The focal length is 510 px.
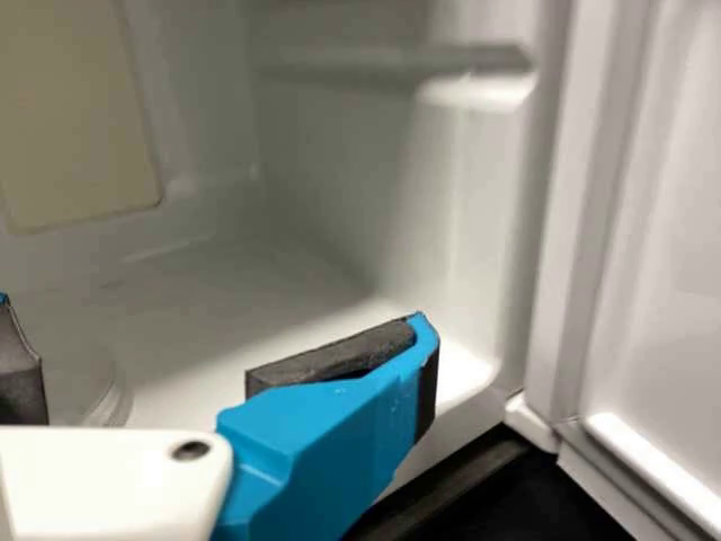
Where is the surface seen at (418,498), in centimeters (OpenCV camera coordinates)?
(2.8, 10.6, 23.1)

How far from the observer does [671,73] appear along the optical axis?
0.15 m

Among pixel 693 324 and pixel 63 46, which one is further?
pixel 63 46

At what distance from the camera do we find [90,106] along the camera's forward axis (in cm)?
31.9

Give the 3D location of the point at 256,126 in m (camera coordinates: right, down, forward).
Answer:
(-0.077, -0.104, 0.385)

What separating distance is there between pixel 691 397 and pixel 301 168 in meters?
0.26

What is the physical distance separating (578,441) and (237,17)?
13.04 inches

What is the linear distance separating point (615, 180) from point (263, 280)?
229mm

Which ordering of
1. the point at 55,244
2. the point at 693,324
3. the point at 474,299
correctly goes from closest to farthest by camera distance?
1. the point at 693,324
2. the point at 474,299
3. the point at 55,244

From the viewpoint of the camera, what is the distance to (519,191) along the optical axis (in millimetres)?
202

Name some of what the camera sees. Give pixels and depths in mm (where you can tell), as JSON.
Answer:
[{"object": "clear petri dish", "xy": [79, 389]}, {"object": "open white incubator", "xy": [451, 191], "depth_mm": 232}]

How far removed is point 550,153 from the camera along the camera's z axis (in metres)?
0.20

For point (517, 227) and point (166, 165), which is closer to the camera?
point (517, 227)

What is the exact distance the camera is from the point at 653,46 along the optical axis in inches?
5.98

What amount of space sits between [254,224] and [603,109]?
11.31 inches

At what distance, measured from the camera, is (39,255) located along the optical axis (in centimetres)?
33.0

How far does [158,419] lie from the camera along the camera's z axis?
0.760ft

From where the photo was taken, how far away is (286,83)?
1.099 ft
